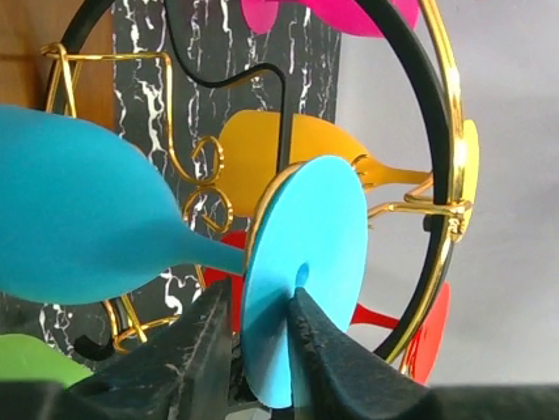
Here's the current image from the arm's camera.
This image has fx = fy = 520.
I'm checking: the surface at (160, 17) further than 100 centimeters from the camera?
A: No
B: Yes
A: No

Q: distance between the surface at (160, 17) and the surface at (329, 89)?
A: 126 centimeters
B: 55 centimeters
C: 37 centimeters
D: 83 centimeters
C: 37 centimeters

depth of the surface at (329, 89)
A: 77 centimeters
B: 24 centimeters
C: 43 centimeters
A: 77 centimeters

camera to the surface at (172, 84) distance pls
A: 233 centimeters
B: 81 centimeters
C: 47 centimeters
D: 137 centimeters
C: 47 centimeters

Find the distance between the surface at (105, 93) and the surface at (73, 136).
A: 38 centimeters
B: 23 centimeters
B: 23 centimeters

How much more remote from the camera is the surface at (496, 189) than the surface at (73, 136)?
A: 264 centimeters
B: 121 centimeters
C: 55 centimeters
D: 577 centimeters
C: 55 centimeters

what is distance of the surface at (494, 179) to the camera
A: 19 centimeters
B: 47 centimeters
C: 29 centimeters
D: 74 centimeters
D: 74 centimeters

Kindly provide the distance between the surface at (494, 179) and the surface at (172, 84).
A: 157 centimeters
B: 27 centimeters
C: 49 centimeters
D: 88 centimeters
C: 49 centimeters

